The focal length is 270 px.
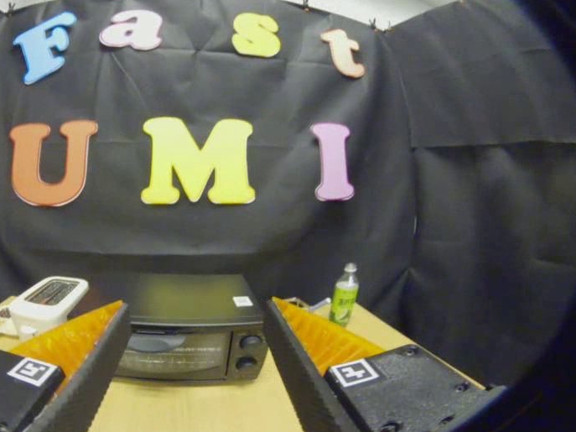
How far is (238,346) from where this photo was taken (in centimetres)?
38.1

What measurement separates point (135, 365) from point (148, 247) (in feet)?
1.369

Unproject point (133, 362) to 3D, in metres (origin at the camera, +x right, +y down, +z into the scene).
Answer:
(-0.232, 0.299, 0.339)

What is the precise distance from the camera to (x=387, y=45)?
103.8cm

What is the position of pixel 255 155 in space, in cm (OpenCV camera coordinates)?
(-9.6, -21.2, 81.1)

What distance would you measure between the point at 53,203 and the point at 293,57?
3.335ft

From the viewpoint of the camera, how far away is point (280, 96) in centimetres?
84.6

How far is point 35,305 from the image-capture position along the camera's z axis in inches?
11.63

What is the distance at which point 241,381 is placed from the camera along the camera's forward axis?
0.431 metres

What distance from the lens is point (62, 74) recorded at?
0.514 metres

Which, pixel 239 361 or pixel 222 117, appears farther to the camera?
pixel 222 117

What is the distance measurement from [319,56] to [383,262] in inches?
37.39

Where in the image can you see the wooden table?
[194, 423]

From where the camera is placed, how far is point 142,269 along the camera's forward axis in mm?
667

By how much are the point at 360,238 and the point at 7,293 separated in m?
1.252

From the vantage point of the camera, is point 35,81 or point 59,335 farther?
point 35,81

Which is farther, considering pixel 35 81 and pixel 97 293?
pixel 35 81

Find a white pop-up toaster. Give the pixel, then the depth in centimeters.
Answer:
[49,304], 32.3 centimeters

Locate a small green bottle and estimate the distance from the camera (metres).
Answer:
(344, 294), 0.622 metres

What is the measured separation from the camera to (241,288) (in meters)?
0.515
